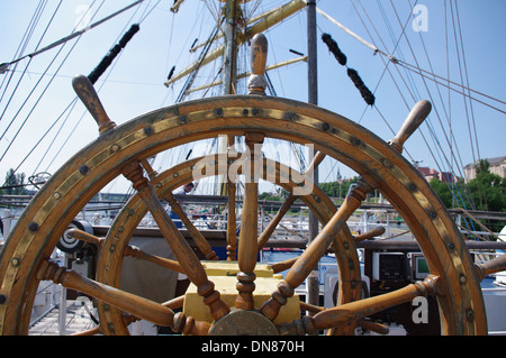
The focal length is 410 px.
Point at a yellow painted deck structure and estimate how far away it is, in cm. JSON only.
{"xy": [231, 291], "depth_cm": 137.8}
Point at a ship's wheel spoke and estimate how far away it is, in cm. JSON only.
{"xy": [249, 226], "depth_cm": 125.5}
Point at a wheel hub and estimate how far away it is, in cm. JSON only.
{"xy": [244, 324], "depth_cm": 119.6}
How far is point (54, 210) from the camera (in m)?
1.169
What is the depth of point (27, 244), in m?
1.149
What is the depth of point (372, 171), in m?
1.223
